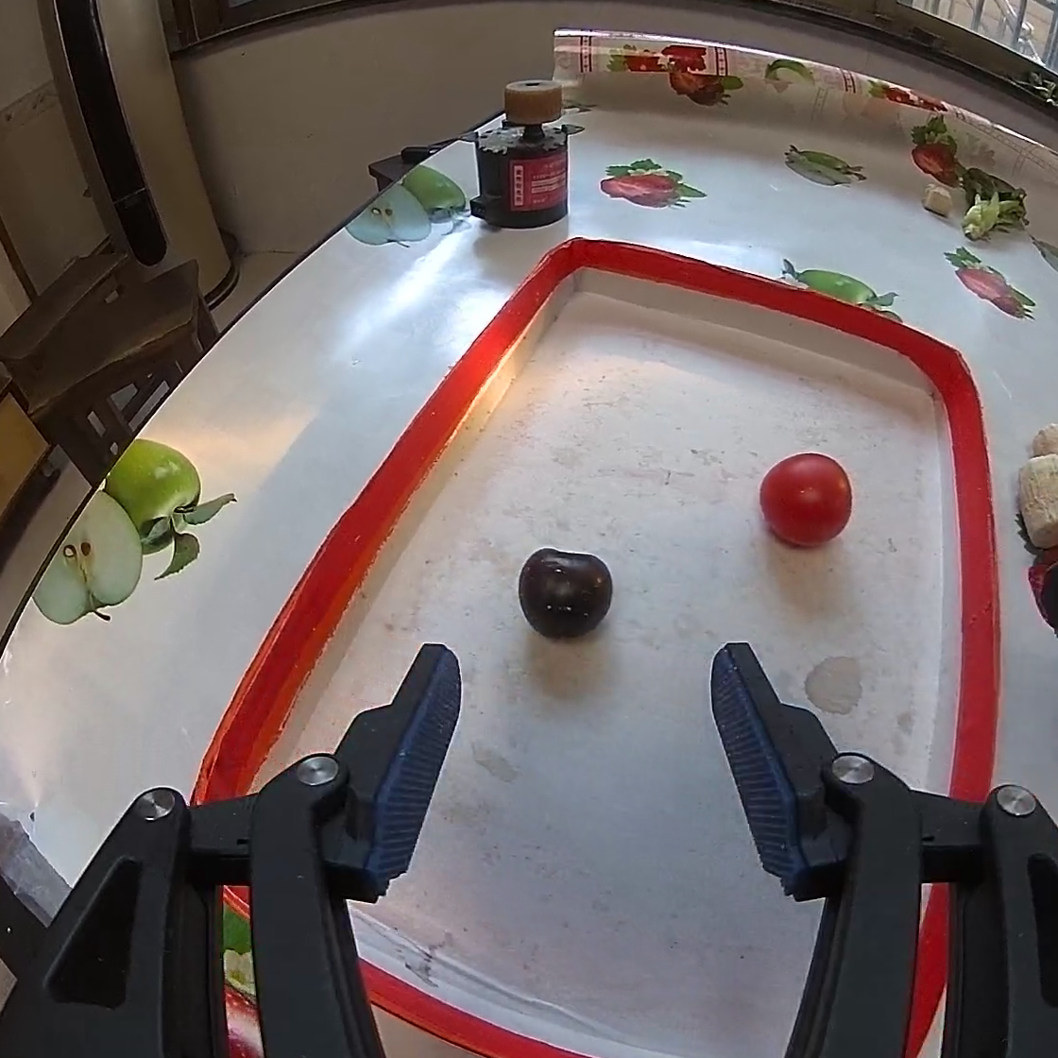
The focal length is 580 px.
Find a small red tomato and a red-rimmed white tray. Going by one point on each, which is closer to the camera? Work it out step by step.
Small red tomato: pixel (804, 494), depth ≈ 18.2 cm
Red-rimmed white tray: pixel (584, 920), depth ≈ 12.9 cm
Compare the depths: 12.9 < 18.2
Answer: red-rimmed white tray
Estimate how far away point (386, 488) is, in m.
0.18
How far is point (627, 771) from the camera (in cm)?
15.4
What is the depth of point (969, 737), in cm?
14.0
